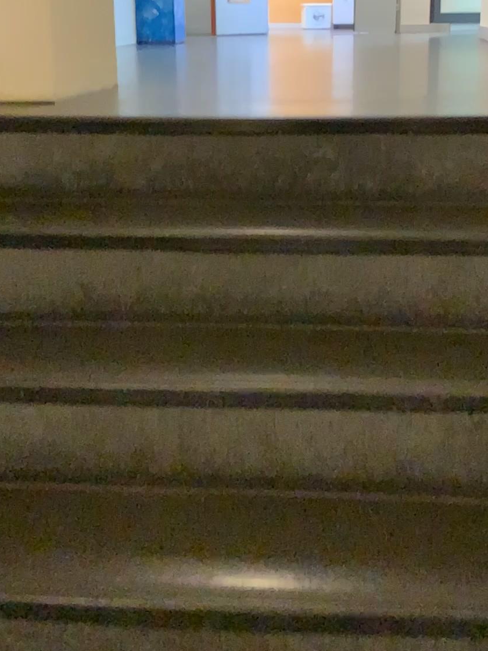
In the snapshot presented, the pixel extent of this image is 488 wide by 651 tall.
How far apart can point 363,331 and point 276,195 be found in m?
0.39

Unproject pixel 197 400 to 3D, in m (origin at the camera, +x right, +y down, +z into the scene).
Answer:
(-0.07, 0.11, 1.42)

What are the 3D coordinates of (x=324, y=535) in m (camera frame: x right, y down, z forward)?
(0.11, 0.28, 1.29)

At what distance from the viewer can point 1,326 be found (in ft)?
5.26

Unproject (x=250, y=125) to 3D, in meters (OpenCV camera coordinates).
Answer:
(0.01, -0.39, 1.81)

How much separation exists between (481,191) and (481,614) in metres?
0.87

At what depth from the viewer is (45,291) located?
167cm

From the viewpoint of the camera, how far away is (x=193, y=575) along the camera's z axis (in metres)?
1.22

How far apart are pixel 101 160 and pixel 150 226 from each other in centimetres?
28

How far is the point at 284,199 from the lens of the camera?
179 cm

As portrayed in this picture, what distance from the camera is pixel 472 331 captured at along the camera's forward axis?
60.6 inches

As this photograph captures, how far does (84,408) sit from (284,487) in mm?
325

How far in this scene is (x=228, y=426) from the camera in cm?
142

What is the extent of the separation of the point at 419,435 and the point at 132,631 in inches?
19.0

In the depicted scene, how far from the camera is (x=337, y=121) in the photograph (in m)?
1.78

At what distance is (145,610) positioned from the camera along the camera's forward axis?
1210 mm

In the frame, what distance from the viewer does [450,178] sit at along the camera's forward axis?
5.83 feet
